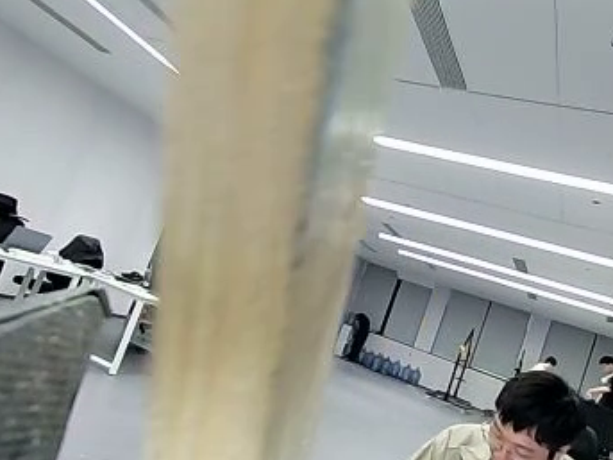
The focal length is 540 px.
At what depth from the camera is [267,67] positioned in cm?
5.4

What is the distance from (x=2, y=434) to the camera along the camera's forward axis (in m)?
0.070

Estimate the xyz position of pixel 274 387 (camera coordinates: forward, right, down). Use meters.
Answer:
(0.060, -0.004, 0.017)

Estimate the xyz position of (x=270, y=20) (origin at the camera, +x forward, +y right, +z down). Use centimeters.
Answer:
(5.2, -0.3, -1.9)

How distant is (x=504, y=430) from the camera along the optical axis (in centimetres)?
108.5

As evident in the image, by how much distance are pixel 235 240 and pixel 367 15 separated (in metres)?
0.028

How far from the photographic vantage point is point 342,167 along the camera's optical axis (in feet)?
0.207

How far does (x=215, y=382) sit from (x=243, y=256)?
0.047 ft

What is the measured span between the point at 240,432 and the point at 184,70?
3.7cm

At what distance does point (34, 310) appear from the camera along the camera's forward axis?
7.7cm

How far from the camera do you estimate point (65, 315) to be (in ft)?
0.277

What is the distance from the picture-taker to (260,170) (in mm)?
57

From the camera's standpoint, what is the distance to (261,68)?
2.11 inches

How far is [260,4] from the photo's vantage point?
51mm

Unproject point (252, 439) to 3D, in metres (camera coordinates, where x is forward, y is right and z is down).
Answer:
(0.057, -0.006, 0.022)
